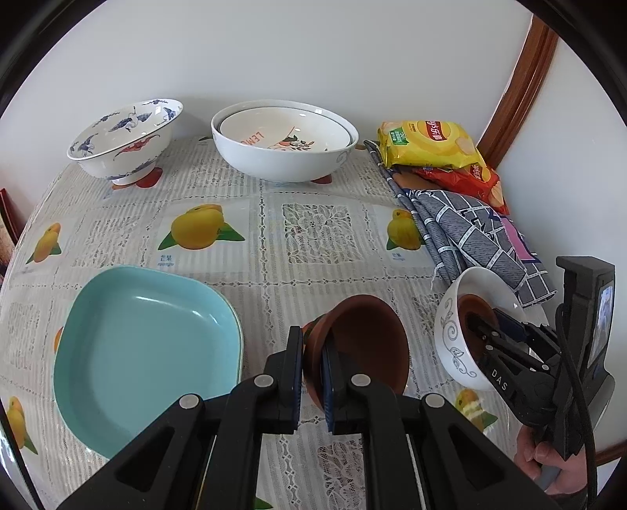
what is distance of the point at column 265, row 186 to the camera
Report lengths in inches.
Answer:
11.3 inches.
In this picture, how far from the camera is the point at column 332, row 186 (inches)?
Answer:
12.4 inches.
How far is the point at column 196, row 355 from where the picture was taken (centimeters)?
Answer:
15.7 centimeters.
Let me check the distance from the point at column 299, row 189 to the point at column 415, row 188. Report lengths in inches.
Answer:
7.4 inches.
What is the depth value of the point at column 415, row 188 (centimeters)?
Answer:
34.3 centimeters.
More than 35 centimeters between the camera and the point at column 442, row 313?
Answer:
No.
